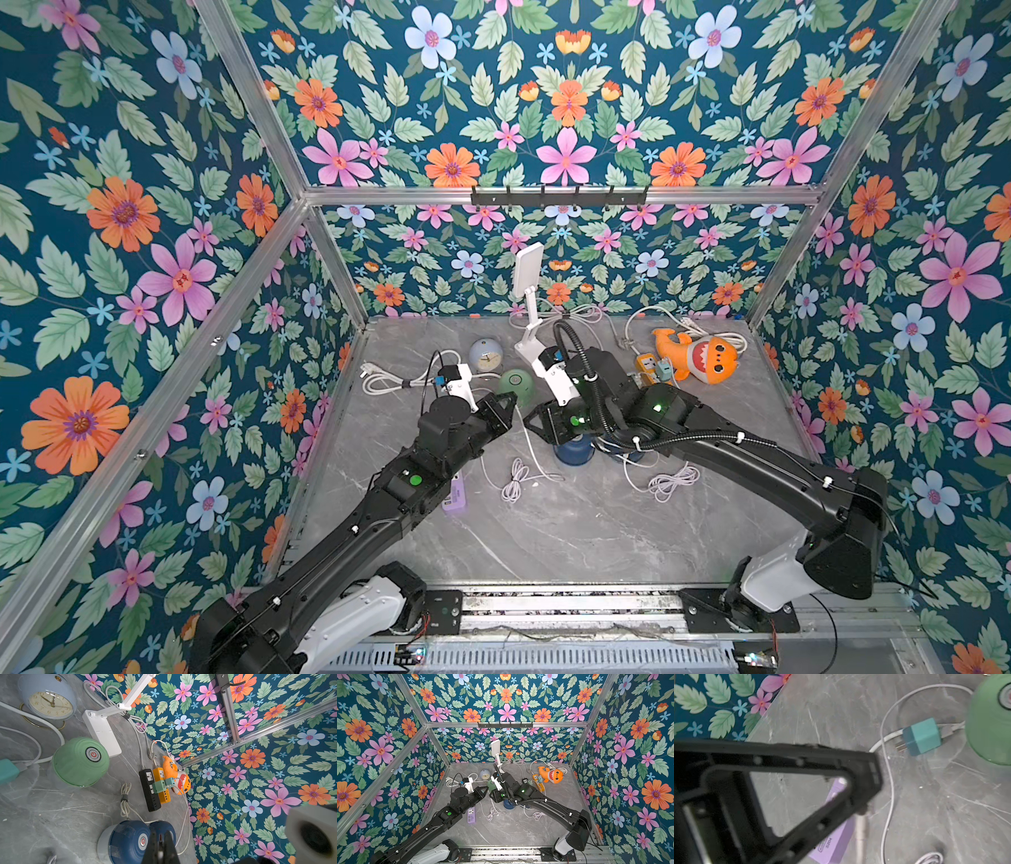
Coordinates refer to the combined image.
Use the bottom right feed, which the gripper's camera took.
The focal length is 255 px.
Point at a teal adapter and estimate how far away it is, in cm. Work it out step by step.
Pixel: (921, 736)
Edges: (914, 724), (925, 753)
Apparent size = √((925 − 914)² + (753 − 724)²) = 31 px
Physical size ≈ 4.2 cm
Distance from the camera = focal length × physical size ÷ apparent size = 255 × 4.2 ÷ 31 = 34.5 cm
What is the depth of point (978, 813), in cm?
32.4
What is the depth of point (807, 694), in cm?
51.8
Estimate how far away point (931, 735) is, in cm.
34.0
